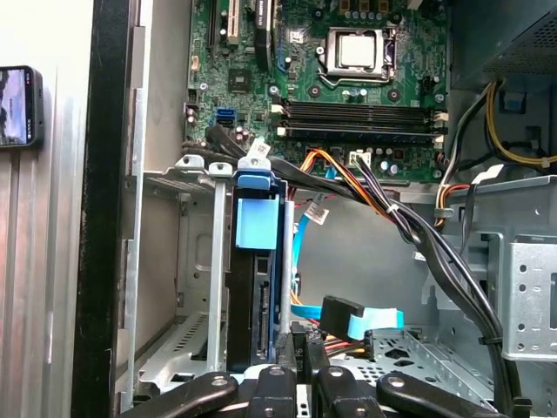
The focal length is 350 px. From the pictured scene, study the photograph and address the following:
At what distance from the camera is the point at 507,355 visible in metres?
0.175

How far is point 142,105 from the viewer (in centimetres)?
17.1

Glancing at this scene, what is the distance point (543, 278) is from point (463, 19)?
257 mm

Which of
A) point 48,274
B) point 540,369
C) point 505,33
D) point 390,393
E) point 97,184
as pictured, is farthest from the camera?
point 48,274

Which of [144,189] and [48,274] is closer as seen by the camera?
[144,189]

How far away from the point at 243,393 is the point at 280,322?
83mm

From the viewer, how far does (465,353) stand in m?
0.279

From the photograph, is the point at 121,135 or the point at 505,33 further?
the point at 505,33

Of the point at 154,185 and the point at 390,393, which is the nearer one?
the point at 390,393

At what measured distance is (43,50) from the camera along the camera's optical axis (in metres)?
0.340

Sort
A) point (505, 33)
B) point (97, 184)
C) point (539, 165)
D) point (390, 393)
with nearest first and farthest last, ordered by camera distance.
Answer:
point (390, 393) → point (97, 184) → point (505, 33) → point (539, 165)

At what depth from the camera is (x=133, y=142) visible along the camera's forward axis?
0.170m

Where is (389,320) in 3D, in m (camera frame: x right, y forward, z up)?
(0.046, 0.141, -0.044)

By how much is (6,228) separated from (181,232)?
176 millimetres

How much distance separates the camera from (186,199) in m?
0.334

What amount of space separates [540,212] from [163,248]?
265 mm

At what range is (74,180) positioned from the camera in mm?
338

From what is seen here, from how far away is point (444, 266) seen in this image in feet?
0.726

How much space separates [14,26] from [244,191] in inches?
13.37

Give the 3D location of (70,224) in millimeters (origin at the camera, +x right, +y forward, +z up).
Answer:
(-205, 337, -11)

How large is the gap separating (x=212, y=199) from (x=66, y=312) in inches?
7.19

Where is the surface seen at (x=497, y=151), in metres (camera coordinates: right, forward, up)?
(0.188, 0.293, 0.053)

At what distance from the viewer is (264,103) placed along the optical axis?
0.322 m
